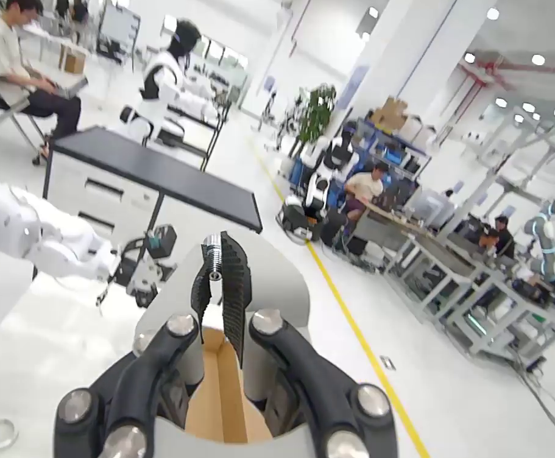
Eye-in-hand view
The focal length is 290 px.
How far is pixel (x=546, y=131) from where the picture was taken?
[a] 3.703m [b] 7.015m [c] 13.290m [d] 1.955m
a
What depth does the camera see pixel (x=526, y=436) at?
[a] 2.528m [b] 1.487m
a
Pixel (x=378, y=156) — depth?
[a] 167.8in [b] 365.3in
a
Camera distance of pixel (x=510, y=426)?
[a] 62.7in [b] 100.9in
b
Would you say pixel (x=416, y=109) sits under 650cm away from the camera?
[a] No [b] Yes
b
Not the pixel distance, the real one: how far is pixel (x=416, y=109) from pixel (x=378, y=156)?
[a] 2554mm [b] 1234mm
b
